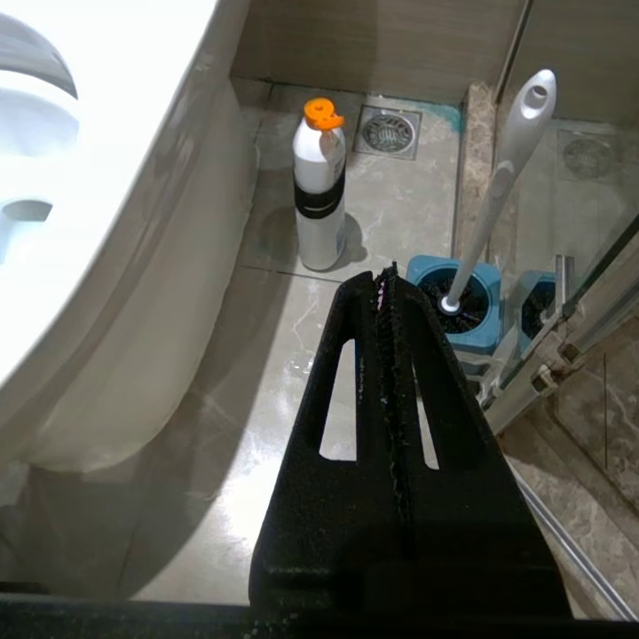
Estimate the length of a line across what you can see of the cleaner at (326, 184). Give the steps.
Physical size: about 5.8 cm
Edges: (294, 184), (344, 184)
Apparent size = 344 - 294 = 50 px
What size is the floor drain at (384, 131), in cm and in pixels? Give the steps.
Physical size: about 9.3 cm
Edges: (358, 128), (416, 136)
Apparent size = sqrt((416 - 358)^2 + (136 - 128)^2) = 59 px
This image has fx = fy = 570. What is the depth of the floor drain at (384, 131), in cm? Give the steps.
Depth = focal length * physical size / apparent size = 570 * 9.3 / 59 = 89.8 cm
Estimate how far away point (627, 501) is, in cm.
63.6
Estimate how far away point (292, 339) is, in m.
0.758
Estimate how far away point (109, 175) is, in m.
0.374
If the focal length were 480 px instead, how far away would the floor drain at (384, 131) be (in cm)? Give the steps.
Depth = focal length * physical size / apparent size = 480 * 9.3 / 59 = 75.7 cm
